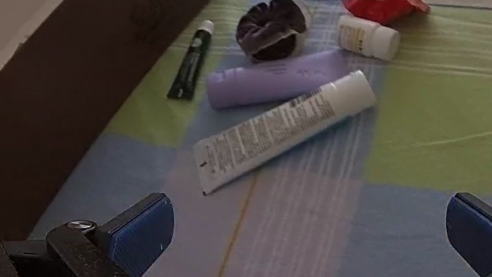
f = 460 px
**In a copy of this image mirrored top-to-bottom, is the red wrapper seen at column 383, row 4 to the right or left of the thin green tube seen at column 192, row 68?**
right

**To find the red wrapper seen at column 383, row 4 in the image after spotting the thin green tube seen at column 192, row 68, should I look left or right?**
right

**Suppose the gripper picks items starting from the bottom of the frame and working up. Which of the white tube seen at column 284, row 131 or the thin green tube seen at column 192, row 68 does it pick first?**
the white tube

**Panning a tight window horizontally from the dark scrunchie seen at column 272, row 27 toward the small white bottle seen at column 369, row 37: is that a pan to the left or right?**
right

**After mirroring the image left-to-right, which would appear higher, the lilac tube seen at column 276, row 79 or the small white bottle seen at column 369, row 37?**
the small white bottle

